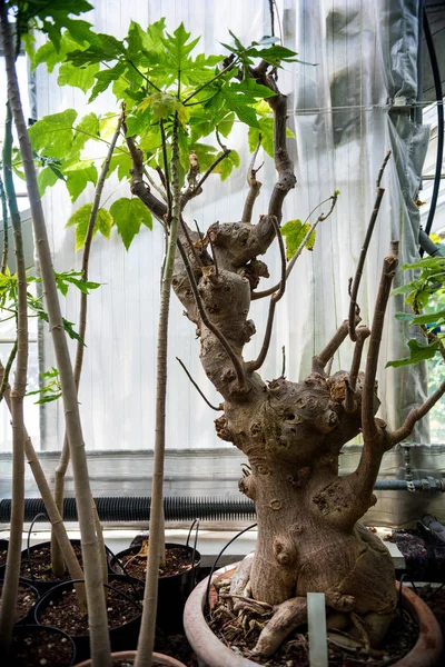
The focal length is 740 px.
range to the plant stem located at (78, 355) = 6ft.
depth at the thin branch located at (375, 346) = 5ft.
3D distance between the pot rim located at (132, 654) and the plant stem located at (78, 355) = 2ft.
the black plastic pot located at (116, 634) distance from viewpoint = 5ft.
distance the black plastic pot located at (116, 634) to the thin branch located at (375, 346) = 3ft.
the pot rim located at (132, 654) or the surface at (397, 350) in front = The pot rim located at (132, 654).
